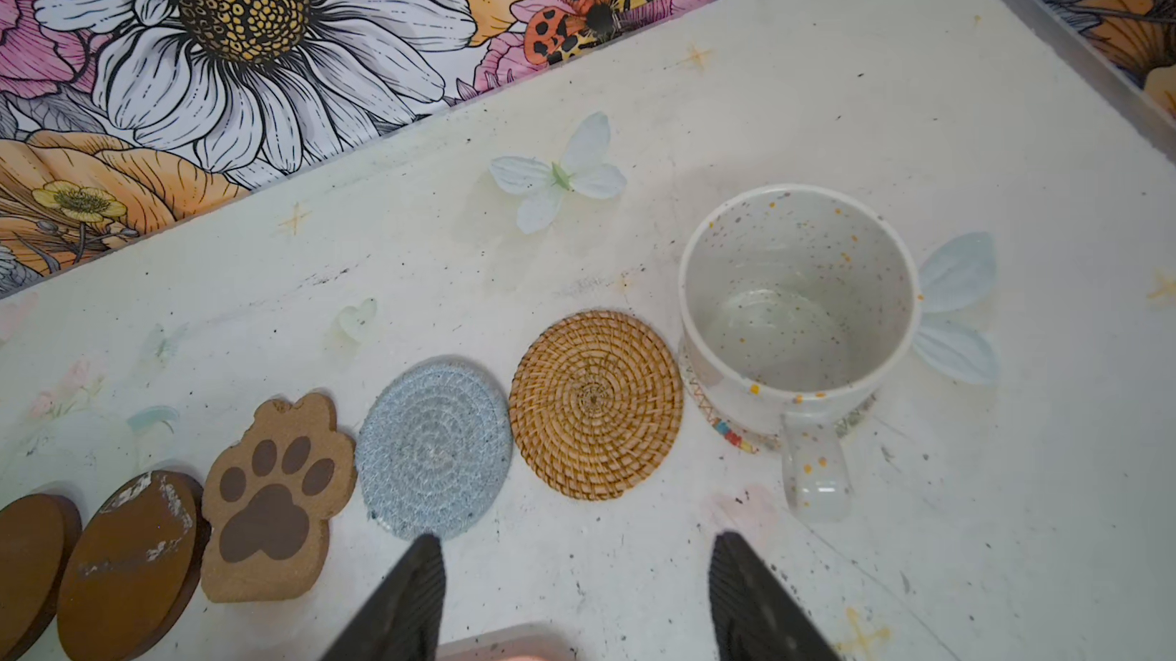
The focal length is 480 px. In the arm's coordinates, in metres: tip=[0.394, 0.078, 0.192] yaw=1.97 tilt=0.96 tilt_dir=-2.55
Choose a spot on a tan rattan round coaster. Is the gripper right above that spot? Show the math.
Tan rattan round coaster: at (596, 400)
Going straight down, the gripper lands at: (673, 547)
Error right in the image: about -0.040 m
Error up in the image: about 0.073 m
Image right, in the arm's axes = (cos(yaw), sin(yaw)) = (cos(1.97), sin(1.97)) = (-0.389, 0.921)
Image up, in the arm's axes = (-sin(yaw), cos(yaw)) = (-0.921, -0.389)
Move = error right * image right + error up * image up = -0.040 * (-0.389, 0.921) + 0.073 * (-0.921, -0.389) = (-0.052, -0.065) m
Goal = tip + move = (0.394, 0.078) + (-0.052, -0.065) = (0.342, 0.013) m
Length of the move = sqrt((-0.052)^2 + (-0.065)^2) = 0.083 m
Lined up (within 0.02 m)? 0.083 >= 0.02, so no
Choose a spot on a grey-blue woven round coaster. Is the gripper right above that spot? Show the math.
Grey-blue woven round coaster: at (434, 448)
Going straight down, the gripper lands at: (673, 547)
Error right in the image: about -0.143 m
Error up in the image: about 0.049 m
Image right, in the arm's axes = (cos(yaw), sin(yaw)) = (cos(1.97), sin(1.97)) = (-0.389, 0.921)
Image up, in the arm's axes = (-sin(yaw), cos(yaw)) = (-0.921, -0.389)
Move = error right * image right + error up * image up = -0.143 * (-0.389, 0.921) + 0.049 * (-0.921, -0.389) = (0.010, -0.151) m
Goal = tip + move = (0.394, 0.078) + (0.010, -0.151) = (0.404, -0.073) m
Length of the move = sqrt(0.010^2 + (-0.151)^2) = 0.151 m
Lined up (within 0.02 m)? 0.151 >= 0.02, so no
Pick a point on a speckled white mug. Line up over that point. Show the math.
Speckled white mug: at (797, 267)
Going straight down, the gripper lands at: (673, 547)
Error right in the image: about 0.079 m
Error up in the image: about 0.123 m
Image right, in the arm's axes = (cos(yaw), sin(yaw)) = (cos(1.97), sin(1.97)) = (-0.389, 0.921)
Image up, in the arm's axes = (-sin(yaw), cos(yaw)) = (-0.921, -0.389)
Move = error right * image right + error up * image up = 0.079 * (-0.389, 0.921) + 0.123 * (-0.921, -0.389) = (-0.144, 0.025) m
Goal = tip + move = (0.394, 0.078) + (-0.144, 0.025) = (0.250, 0.103) m
Length of the move = sqrt((-0.144)^2 + 0.025^2) = 0.146 m
Lined up before moving (within 0.02 m)? 0.146 >= 0.02, so no
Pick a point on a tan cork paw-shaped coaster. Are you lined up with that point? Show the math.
Tan cork paw-shaped coaster: at (282, 481)
Going straight down, the gripper lands at: (673, 547)
Error right in the image: about -0.253 m
Error up in the image: about 0.034 m
Image right, in the arm's axes = (cos(yaw), sin(yaw)) = (cos(1.97), sin(1.97)) = (-0.389, 0.921)
Image up, in the arm's axes = (-sin(yaw), cos(yaw)) = (-0.921, -0.389)
Move = error right * image right + error up * image up = -0.253 * (-0.389, 0.921) + 0.034 * (-0.921, -0.389) = (0.067, -0.246) m
Goal = tip + move = (0.394, 0.078) + (0.067, -0.246) = (0.461, -0.168) m
Length of the move = sqrt(0.067^2 + (-0.246)^2) = 0.255 m
Lined up (within 0.02 m)? 0.255 >= 0.02, so no
